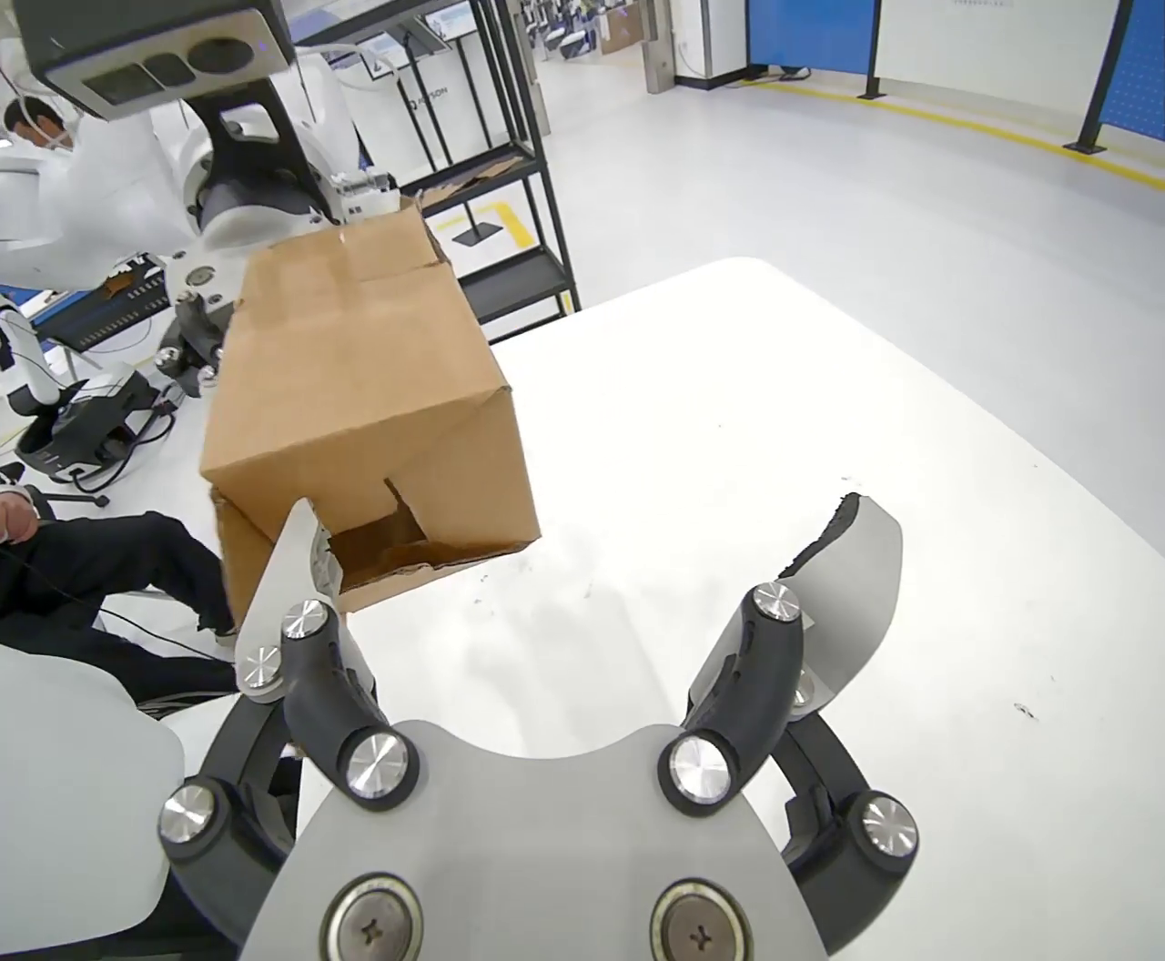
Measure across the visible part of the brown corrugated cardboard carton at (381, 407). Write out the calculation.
Physical size ≈ 7.7 cm
Opposite edges: (204, 447), (504, 380)
Size in the image = sqrt((504 - 204)^2 + (447 - 380)^2) = 307 px
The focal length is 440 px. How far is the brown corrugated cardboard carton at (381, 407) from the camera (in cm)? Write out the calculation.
Depth = focal length * physical size / size in the image = 440 * 7.7 / 307 = 11.0 cm
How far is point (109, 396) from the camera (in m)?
1.780
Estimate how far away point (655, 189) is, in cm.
245.3
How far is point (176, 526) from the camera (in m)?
0.877
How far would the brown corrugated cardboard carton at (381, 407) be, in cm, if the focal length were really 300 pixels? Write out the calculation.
Depth = focal length * physical size / size in the image = 300 * 7.7 / 307 = 7.5 cm
